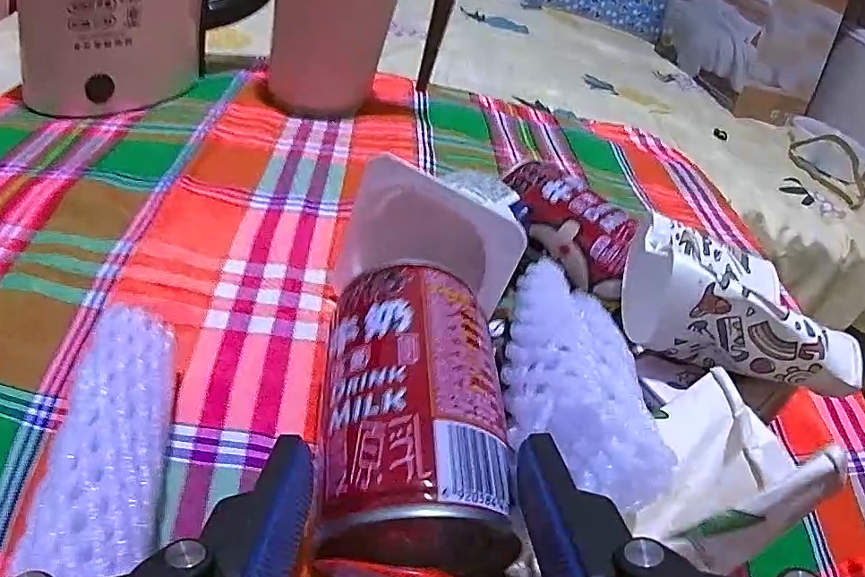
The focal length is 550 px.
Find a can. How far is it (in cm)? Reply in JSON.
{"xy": [417, 459], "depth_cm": 11.0}
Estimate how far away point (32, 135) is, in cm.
26.1
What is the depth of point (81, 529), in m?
0.10
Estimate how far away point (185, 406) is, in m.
0.16
